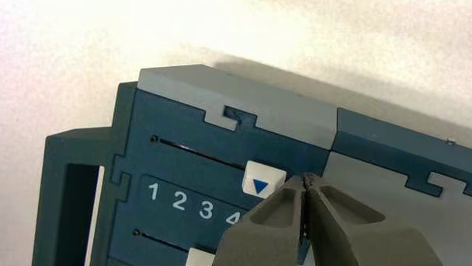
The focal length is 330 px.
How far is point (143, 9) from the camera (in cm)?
23.9
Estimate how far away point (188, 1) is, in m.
0.233
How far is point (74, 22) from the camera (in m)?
0.250
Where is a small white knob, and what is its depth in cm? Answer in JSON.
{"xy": [264, 179], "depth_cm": 14.9}
